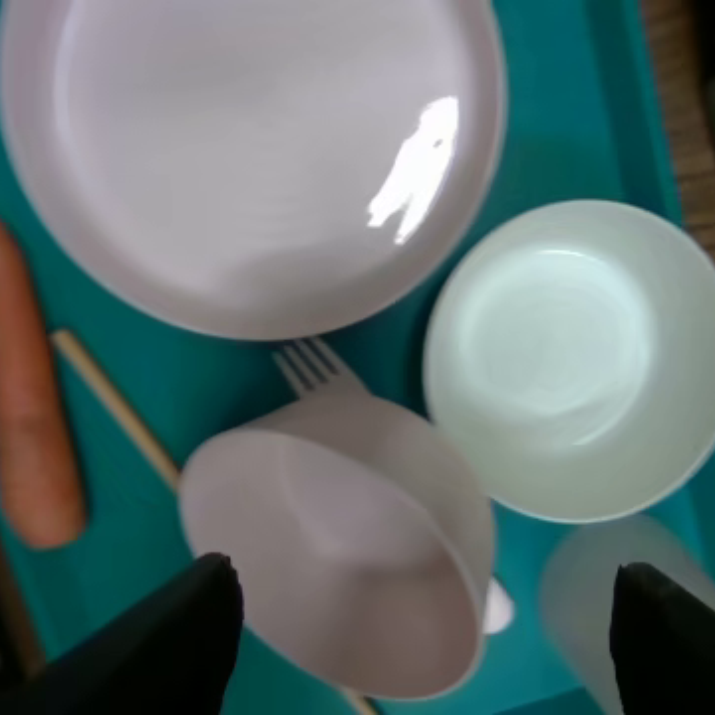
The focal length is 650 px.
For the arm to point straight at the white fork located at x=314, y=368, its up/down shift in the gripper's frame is 5.1 cm down.
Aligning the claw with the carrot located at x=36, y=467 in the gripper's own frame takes 15.2 cm left and 7.5 cm down.
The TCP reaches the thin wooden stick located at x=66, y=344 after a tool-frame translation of 14.9 cm left, 3.8 cm down and 16.8 cm forward.
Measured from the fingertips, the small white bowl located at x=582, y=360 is 20.3 cm away.
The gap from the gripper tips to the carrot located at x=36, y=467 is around 21.6 cm.
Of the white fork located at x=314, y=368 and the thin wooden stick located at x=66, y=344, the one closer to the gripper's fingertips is the white fork.
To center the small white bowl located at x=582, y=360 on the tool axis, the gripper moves 6.8 cm right and 5.3 cm down.
